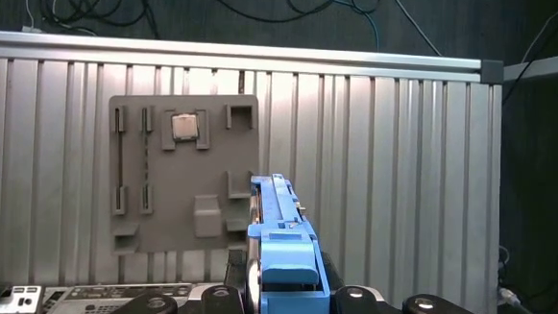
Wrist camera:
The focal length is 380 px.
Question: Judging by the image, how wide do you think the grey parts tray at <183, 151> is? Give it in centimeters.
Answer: My estimate is 20 centimeters.

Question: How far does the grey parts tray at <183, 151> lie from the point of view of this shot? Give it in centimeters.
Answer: 53 centimeters or so.

